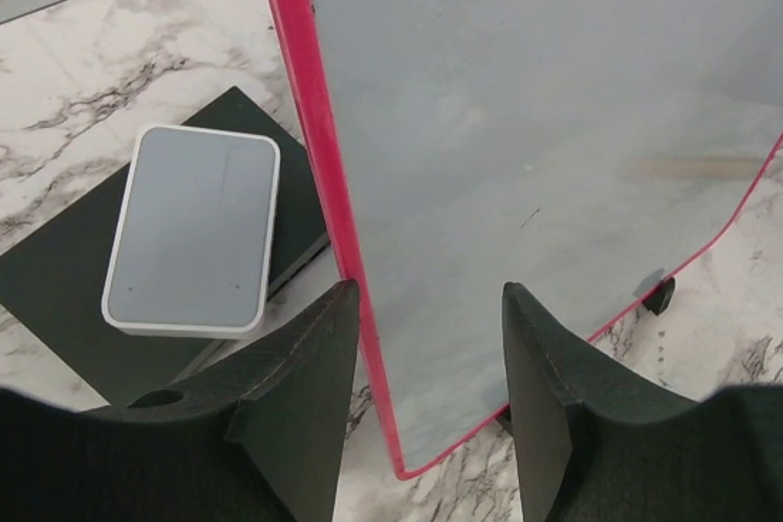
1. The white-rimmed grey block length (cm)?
Around 10 centimetres long.
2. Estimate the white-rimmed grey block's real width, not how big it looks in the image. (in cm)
Close to 7 centimetres.
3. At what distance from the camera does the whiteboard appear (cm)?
Somewhere near 15 centimetres.
